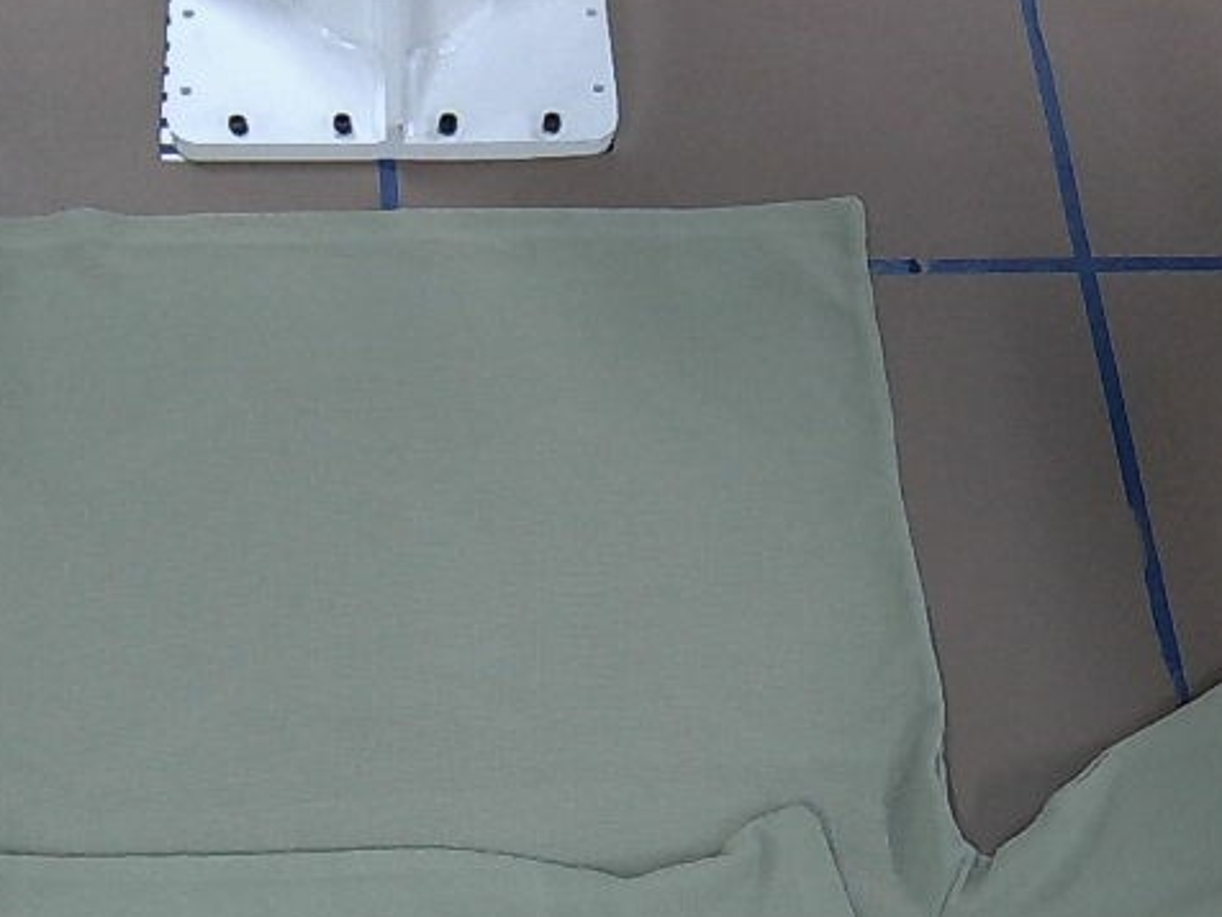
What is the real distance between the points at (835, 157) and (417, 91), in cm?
25.1
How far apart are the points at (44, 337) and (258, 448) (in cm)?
13.6
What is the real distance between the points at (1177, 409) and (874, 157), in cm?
23.6
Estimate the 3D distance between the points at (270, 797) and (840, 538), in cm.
32.8
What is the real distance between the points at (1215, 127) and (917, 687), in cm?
44.2
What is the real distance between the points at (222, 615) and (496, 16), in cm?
42.3
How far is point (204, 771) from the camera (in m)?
0.866
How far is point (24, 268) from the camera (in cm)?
98.0
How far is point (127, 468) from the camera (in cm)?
93.7
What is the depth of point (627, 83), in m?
1.060
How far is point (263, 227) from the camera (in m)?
1.006
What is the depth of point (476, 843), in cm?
85.5
